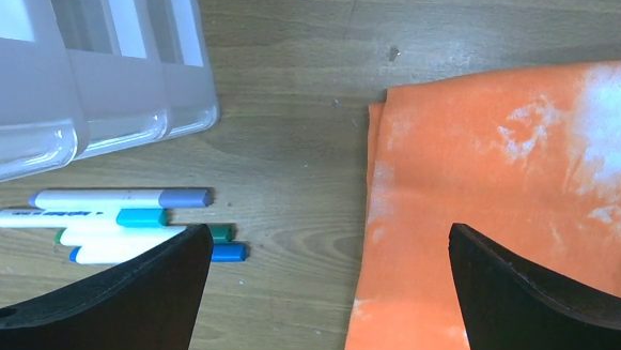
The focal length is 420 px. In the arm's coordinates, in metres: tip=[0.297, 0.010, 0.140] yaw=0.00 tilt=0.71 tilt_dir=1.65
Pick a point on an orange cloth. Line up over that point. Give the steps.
Orange cloth: pixel (557, 161)
Spot straight below the gripper: (349, 176)
Error right in the picture ≈ 0.116 m
Error up in the picture ≈ 0.014 m
Picture right, in the arm's axes = (cos(yaw), sin(yaw)) = (cos(0.00), sin(0.00)) = (1.000, 0.000)
Picture up, in the arm's axes = (-sin(yaw), cos(yaw)) = (0.000, 1.000)
Move = error right × picture right + error up × picture up = 0.116 × (1.000, 0.000) + 0.014 × (0.000, 1.000) = (0.116, 0.014) m
Goal = tip + move = (0.297, 0.010) + (0.116, 0.014) = (0.413, 0.024) m
Length of the move = √(0.116² + 0.014²) = 0.117 m
Already lined up (within 0.02 m)? 0.117 ≥ 0.02, so no
